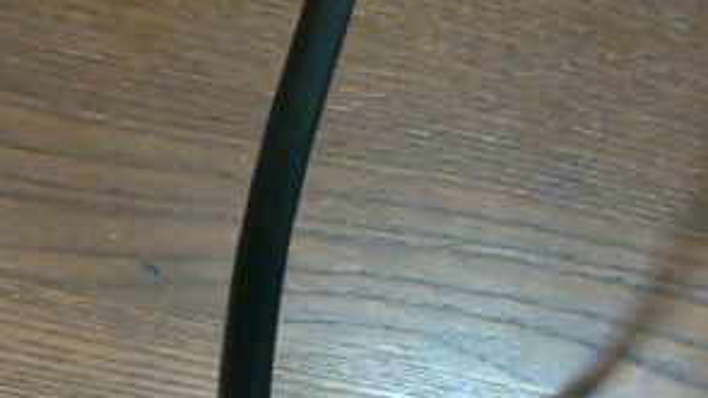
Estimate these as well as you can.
Between the surface at (420,114) and the surface at (677,116), what's the distance in m? About 0.060 metres.
Estimate how far from the lens the surface at (677,116) is. Measure in m. About 0.183 metres.
What is the depth value of the surface at (620,382) in m? About 0.197 metres.
how far the surface at (280,42) from the surface at (444,237)
Measure in m. About 0.055 metres.
Which one is closer up, the surface at (516,191) or the surface at (280,42)? The surface at (280,42).
